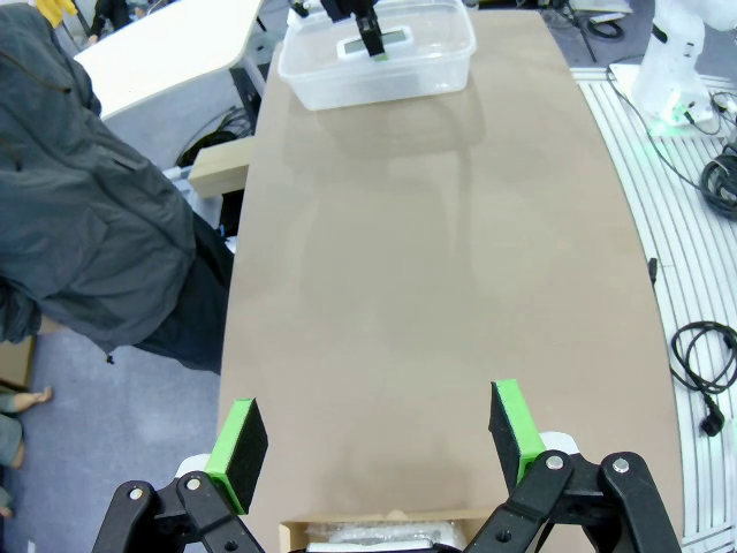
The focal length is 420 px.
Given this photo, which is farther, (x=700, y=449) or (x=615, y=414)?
(x=700, y=449)

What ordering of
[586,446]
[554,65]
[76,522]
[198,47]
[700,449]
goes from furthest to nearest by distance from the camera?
[76,522] → [198,47] → [554,65] → [700,449] → [586,446]

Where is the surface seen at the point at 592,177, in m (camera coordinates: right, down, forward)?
(0.334, -0.159, 0.560)

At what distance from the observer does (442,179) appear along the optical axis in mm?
605

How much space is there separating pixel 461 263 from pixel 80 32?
4099 mm

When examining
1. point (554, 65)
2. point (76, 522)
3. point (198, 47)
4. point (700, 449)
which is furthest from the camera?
point (76, 522)

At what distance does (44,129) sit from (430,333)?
1.976ft

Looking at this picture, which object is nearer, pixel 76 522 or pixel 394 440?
pixel 394 440

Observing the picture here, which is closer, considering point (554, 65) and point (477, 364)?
point (477, 364)

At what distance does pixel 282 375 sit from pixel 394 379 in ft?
0.482

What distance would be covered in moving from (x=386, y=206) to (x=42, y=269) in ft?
1.686

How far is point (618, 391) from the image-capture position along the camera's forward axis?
0.440 metres

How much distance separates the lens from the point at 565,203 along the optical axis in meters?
0.552

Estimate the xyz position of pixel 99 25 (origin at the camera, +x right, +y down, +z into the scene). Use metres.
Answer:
(-2.404, -2.269, 2.614)

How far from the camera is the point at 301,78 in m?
0.614

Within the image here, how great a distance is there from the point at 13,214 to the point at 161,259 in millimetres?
283

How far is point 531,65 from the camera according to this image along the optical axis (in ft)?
2.203

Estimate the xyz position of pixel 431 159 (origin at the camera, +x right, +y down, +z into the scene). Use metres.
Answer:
(0.091, -0.190, 0.622)

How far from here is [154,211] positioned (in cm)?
63.4

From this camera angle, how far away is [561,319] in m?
0.490

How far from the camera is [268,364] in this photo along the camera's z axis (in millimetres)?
540

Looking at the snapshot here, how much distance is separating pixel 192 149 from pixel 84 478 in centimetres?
173.6

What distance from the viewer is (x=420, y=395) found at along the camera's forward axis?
48.8 centimetres
